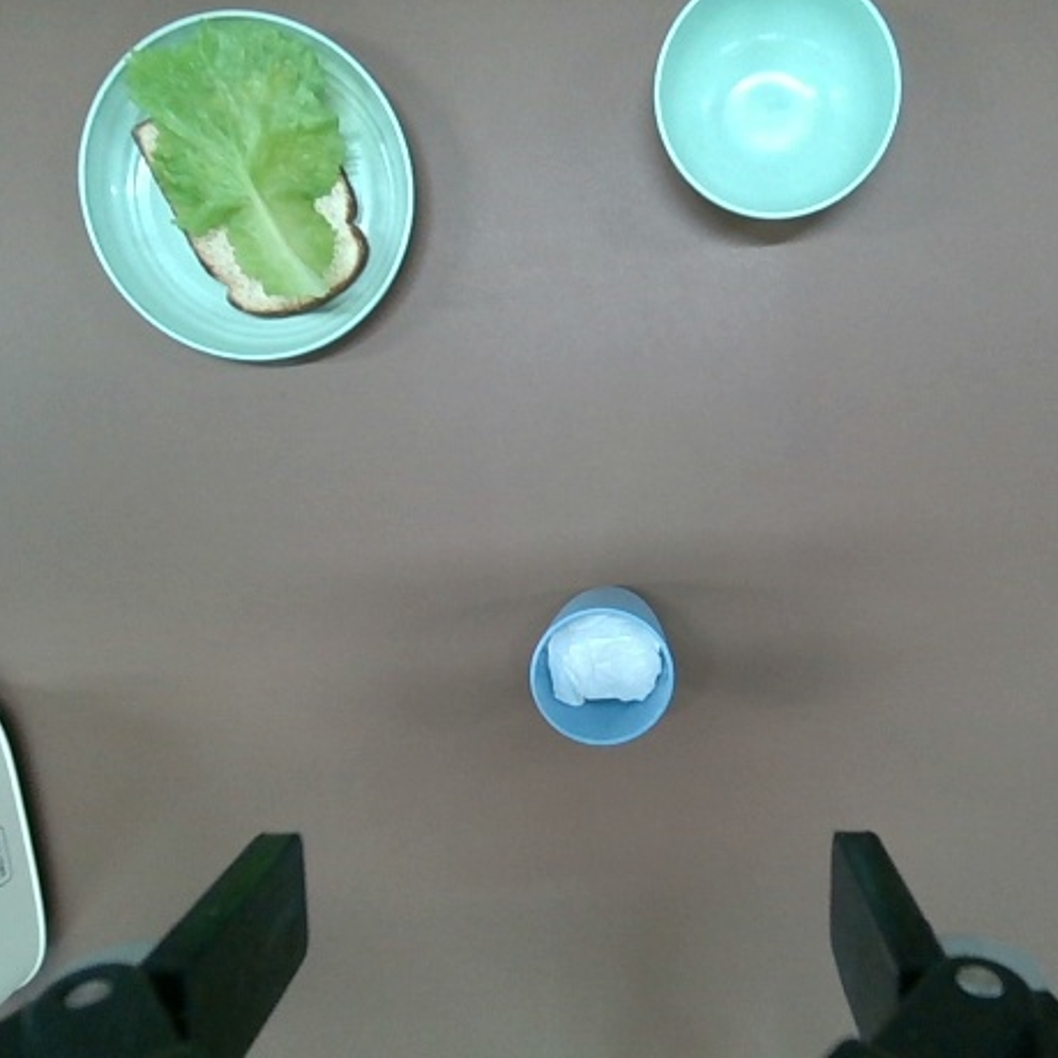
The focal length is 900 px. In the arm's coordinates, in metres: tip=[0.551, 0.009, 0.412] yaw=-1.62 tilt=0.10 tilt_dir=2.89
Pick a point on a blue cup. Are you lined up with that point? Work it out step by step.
Blue cup: at (598, 722)
Where the gripper would land: (624, 490)
Gap right in the image ≈ -0.016 m
Gap up in the image ≈ -0.123 m
Image right, in the arm's axes = (cos(yaw), sin(yaw)) = (cos(-1.62), sin(-1.62)) = (-0.049, -0.999)
Image up, in the arm's axes = (-sin(yaw), cos(yaw)) = (0.999, -0.049)
Move = gap right × image right + gap up × image up = -0.016 × (-0.049, -0.999) + (-0.123) × (0.999, -0.049) = (-0.122, 0.022) m
Target = tip + move = (0.551, 0.009) + (-0.122, 0.022) = (0.429, 0.031) m
Distance to move = √((-0.122)² + 0.022²) = 0.124 m
Lined up (within 0.02 m)? 0.124 ≥ 0.02, so no
